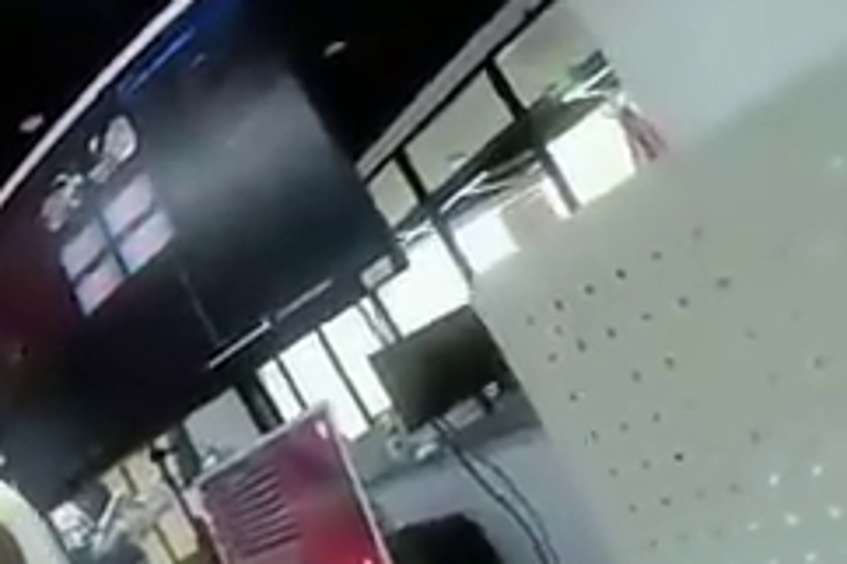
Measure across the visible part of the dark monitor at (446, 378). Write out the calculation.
Physical span: about 33.8 cm
Edge pixels: (424, 329), (459, 405)
Span in the image = sqrt((459 - 424)^2 + (405 - 329)^2) = 84 px
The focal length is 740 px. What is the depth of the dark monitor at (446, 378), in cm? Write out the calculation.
Distance = focal length * physical span / span in the image = 740 * 33.8 / 84 = 297.8 cm
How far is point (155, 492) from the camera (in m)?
4.460
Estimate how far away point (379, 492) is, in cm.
300.6
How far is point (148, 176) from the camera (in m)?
0.664
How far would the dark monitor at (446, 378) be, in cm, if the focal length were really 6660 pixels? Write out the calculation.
Distance = focal length * physical span / span in the image = 6660 * 33.8 / 84 = 2679.9 cm
